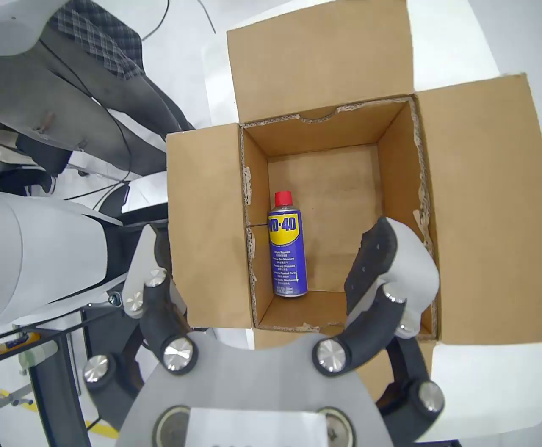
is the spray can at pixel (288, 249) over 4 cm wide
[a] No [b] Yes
b
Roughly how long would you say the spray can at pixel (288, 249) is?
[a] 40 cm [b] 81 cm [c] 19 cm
c
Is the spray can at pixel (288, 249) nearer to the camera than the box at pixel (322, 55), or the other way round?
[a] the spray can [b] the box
b
